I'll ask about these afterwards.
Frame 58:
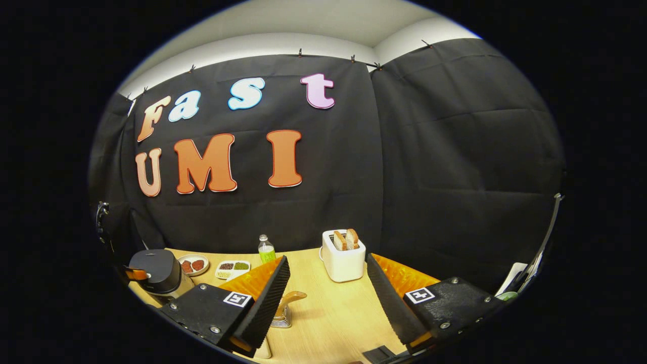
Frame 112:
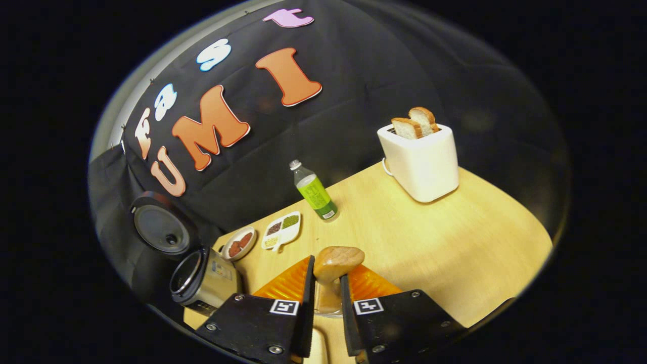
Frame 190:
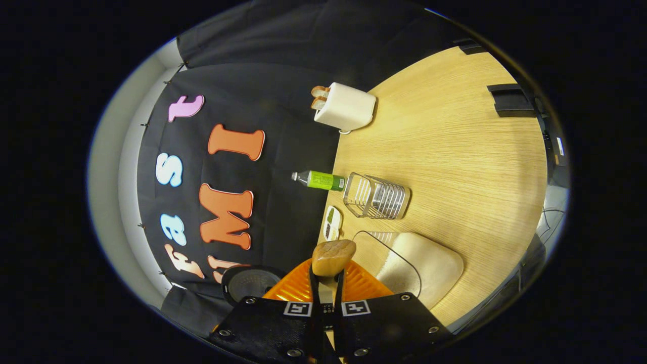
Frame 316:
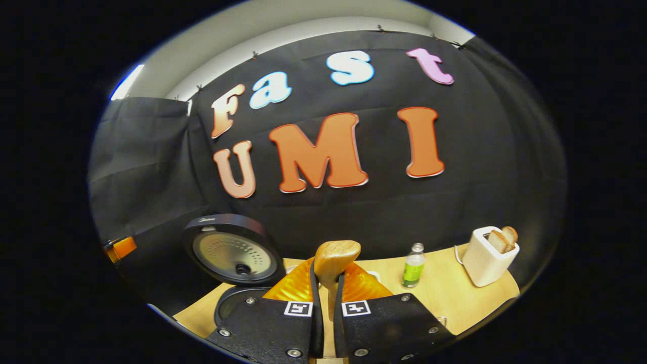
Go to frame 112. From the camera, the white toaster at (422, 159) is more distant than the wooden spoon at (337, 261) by 5.5 in.
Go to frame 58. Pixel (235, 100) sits 24.5 in from the camera.
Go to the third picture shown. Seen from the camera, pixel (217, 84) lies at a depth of 22.4 in.
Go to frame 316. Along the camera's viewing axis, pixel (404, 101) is 19.1 in out.
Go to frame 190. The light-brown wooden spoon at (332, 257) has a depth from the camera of 4.1 in.
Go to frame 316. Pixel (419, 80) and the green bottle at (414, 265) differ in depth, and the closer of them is the green bottle at (414, 265).
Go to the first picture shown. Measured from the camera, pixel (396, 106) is 29.8 in away.
